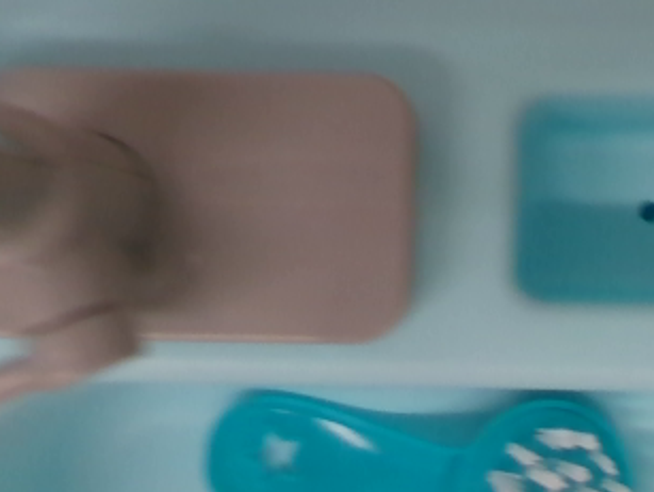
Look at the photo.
### What distance is point (503, 62) from the camera at?
24.3 cm

### Tell me how far into the scene point (201, 361) sits, measured from the camera.
24.7 cm

### distance from camera to point (546, 463)?
28.2 cm

### Estimate how far from the lens point (67, 71) is.
23.6 cm

### depth check: point (386, 275) beyond point (503, 456)?
No

### please estimate depth for point (501, 471)
28.2 cm

